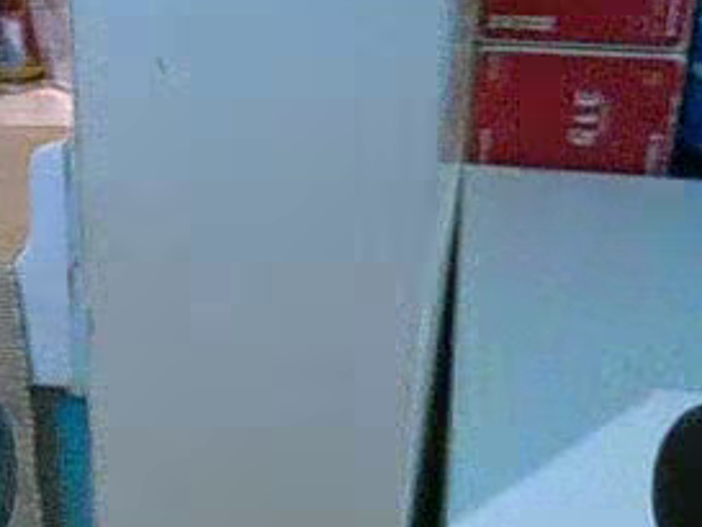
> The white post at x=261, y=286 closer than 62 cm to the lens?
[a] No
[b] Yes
b
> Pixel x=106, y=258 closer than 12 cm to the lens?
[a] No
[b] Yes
a
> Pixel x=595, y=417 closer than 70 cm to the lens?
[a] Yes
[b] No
a
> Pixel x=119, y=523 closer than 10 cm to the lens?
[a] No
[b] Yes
a
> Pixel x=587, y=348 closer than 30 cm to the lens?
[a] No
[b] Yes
a
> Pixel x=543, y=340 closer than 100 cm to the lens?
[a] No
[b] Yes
b
